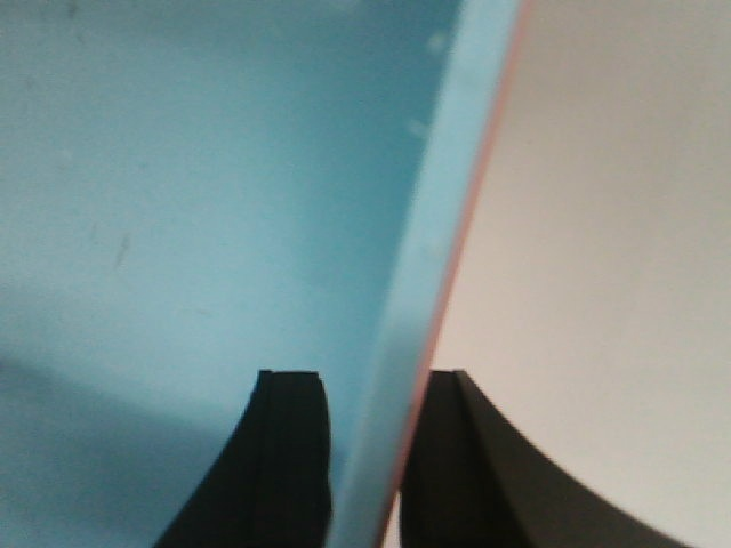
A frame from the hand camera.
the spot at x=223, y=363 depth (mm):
198
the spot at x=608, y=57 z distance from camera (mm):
172
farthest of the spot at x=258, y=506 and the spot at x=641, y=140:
spot at x=641, y=140
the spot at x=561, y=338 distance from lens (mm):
188
